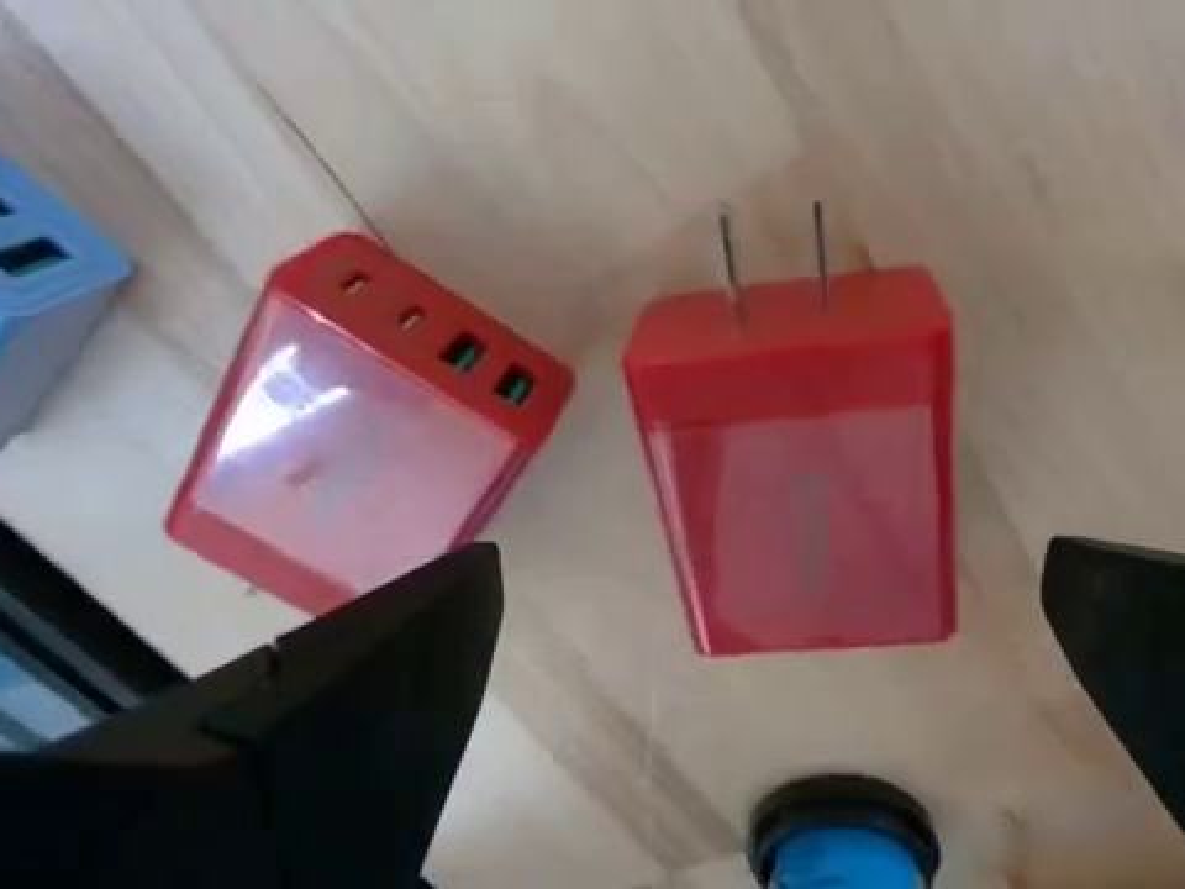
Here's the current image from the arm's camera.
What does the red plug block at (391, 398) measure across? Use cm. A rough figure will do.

The span of the red plug block at (391, 398) from edge to edge is 4 centimeters.

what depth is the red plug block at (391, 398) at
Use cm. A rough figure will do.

From the lens, the red plug block at (391, 398) is about 12 centimeters away.

